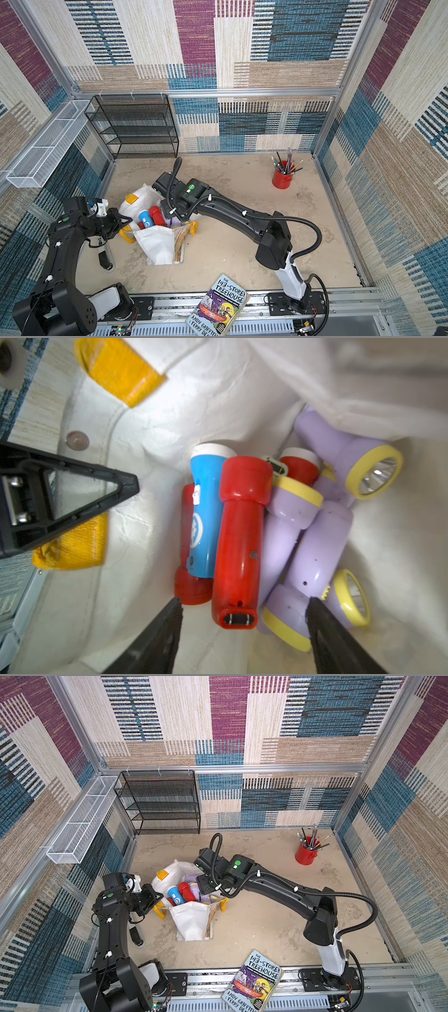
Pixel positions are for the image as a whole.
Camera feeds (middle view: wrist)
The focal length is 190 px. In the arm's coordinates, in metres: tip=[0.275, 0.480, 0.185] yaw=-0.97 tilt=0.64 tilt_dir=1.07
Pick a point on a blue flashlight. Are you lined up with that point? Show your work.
Blue flashlight: at (204, 518)
Spot straight below the gripper: (273, 576)
Offset right in the image ≈ -0.058 m
Offset up in the image ≈ 0.046 m
Image right, in the arm's axes = (cos(yaw), sin(yaw)) = (cos(-0.97), sin(-0.97)) = (0.565, -0.825)
Image up, in the arm's axes = (-sin(yaw), cos(yaw)) = (0.825, 0.565)
Move = offset right * image right + offset up * image up = -0.058 * (0.565, -0.825) + 0.046 * (0.825, 0.565) = (0.005, 0.074) m
Target = tip + move = (0.275, 0.480) + (0.005, 0.074) = (0.280, 0.554) m
Distance to move = sqrt(0.005^2 + 0.074^2) = 0.074 m
Lined up (within 0.02 m)? 0.074 >= 0.02, so no
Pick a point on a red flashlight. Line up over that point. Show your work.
Red flashlight: at (238, 542)
Spot straight below the gripper: (273, 576)
Offset right in the image ≈ -0.019 m
Offset up in the image ≈ 0.029 m
Image right, in the arm's axes = (cos(yaw), sin(yaw)) = (cos(-0.97), sin(-0.97)) = (0.565, -0.825)
Image up, in the arm's axes = (-sin(yaw), cos(yaw)) = (0.825, 0.565)
Move = offset right * image right + offset up * image up = -0.019 * (0.565, -0.825) + 0.029 * (0.825, 0.565) = (0.013, 0.032) m
Target = tip + move = (0.275, 0.480) + (0.013, 0.032) = (0.288, 0.512) m
Distance to move = sqrt(0.013^2 + 0.032^2) = 0.035 m
Lined up to begin with (within 0.02 m)? 0.035 >= 0.02, so no
